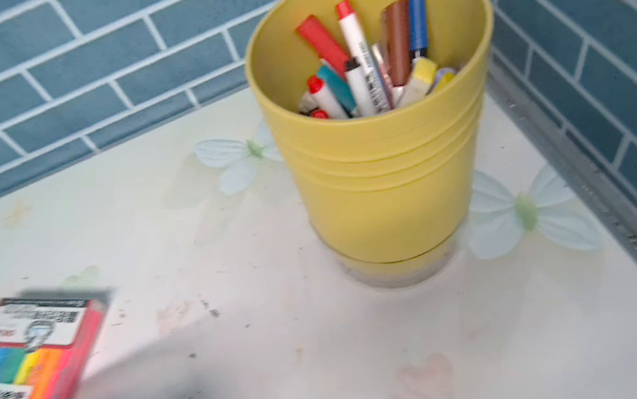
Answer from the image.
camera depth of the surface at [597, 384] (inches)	9.4
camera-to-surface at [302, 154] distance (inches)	8.2
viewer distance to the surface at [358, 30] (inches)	9.8
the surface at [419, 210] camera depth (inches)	9.1
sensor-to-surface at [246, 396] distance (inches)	11.1
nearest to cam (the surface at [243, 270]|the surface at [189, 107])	surface at [243, 270]
